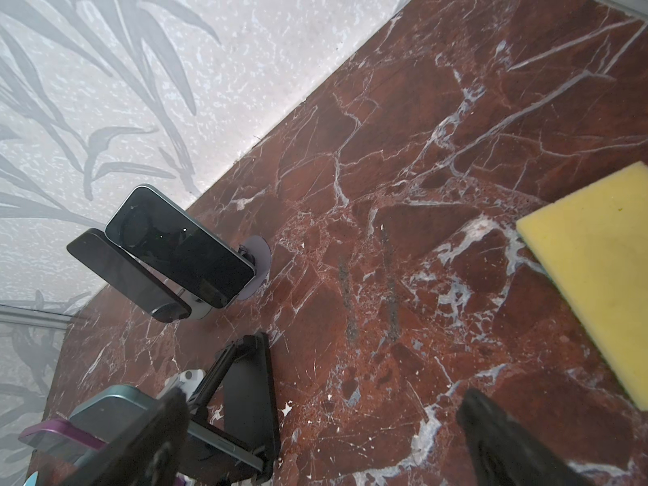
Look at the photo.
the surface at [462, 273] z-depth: 0.225m.
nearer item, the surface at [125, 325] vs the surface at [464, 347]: The surface at [464, 347].
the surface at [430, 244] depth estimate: 0.248m.
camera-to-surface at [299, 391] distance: 0.271m.
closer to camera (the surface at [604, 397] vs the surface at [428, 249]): The surface at [604, 397].
